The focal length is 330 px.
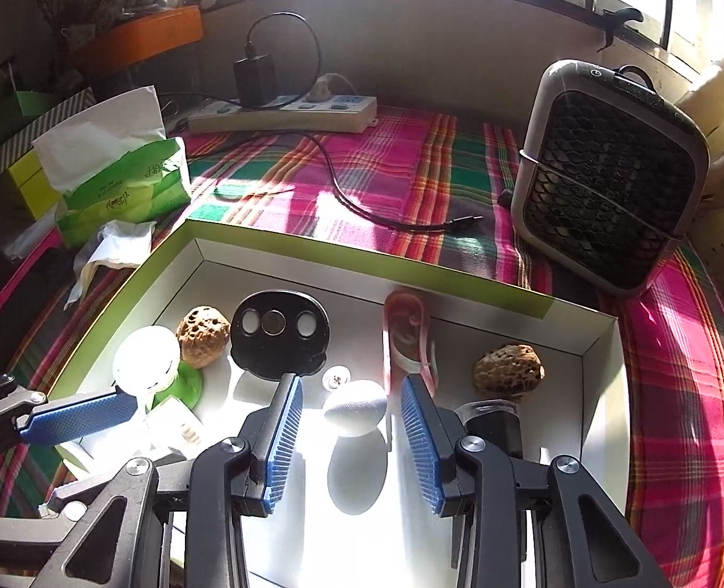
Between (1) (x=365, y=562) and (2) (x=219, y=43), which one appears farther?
(2) (x=219, y=43)

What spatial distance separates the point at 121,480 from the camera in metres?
0.05

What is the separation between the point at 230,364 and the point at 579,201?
212 millimetres

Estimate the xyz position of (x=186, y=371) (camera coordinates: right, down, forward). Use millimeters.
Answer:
(-82, 36, 133)

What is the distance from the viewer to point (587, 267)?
0.554ft

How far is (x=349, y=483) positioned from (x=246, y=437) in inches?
2.16

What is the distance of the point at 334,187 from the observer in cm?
24.9

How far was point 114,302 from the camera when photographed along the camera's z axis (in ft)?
0.42

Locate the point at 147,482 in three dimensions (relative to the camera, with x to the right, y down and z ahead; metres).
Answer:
(-0.051, 0.045, 0.055)

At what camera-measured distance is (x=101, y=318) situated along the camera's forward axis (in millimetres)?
123

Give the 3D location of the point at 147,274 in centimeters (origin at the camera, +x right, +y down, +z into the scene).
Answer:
(-11.6, -1.1, 14.8)

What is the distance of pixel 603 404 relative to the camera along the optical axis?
111 mm

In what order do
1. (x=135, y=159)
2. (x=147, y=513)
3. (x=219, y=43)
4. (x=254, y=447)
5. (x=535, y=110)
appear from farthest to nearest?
(x=219, y=43) > (x=135, y=159) > (x=535, y=110) > (x=254, y=447) > (x=147, y=513)

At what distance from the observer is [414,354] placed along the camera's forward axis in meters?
0.14

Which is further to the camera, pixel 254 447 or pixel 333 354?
pixel 333 354

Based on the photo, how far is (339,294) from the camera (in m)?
0.17

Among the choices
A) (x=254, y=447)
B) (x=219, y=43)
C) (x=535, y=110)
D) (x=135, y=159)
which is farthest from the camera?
(x=219, y=43)

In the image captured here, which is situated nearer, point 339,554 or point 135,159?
point 339,554

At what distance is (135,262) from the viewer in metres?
0.18

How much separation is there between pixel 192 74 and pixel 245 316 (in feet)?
1.97

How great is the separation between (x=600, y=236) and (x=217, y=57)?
2.103ft

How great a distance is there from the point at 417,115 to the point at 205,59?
0.43m

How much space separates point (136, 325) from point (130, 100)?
0.696 feet
